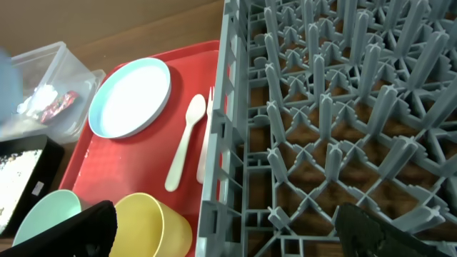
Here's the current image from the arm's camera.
[request] Looking down from my wrist, is the plastic cup at (154, 230) off to my left?
(A) No
(B) Yes
[reply] (B) Yes
[request] How far in front of the tool tip does the plastic cup at (154, 230) sit along the gripper's axis, ignoring sideways offset?
(A) 25 cm
(B) 13 cm
[reply] (B) 13 cm
[request] Report the plastic cup at (154, 230)'s offset above or below the gripper's aim line in the tool frame.
(A) 16 cm up
(B) 16 cm down
[reply] (B) 16 cm down
